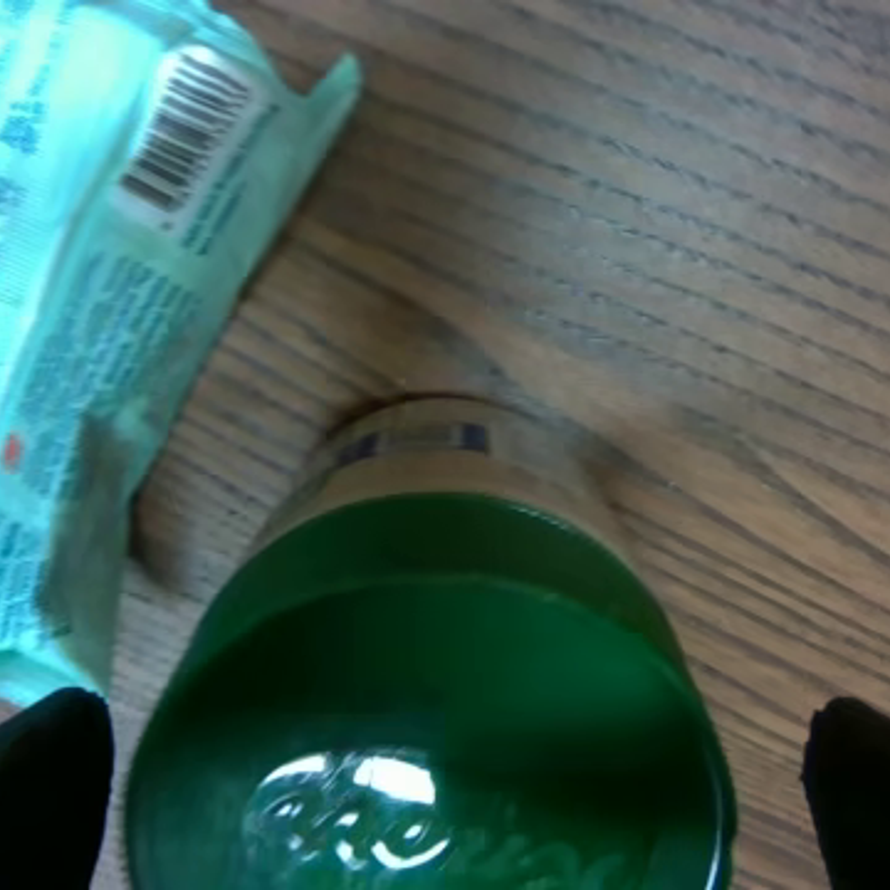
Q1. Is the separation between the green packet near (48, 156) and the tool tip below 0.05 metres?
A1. no

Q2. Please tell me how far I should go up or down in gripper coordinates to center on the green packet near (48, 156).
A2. up: 0.060 metres

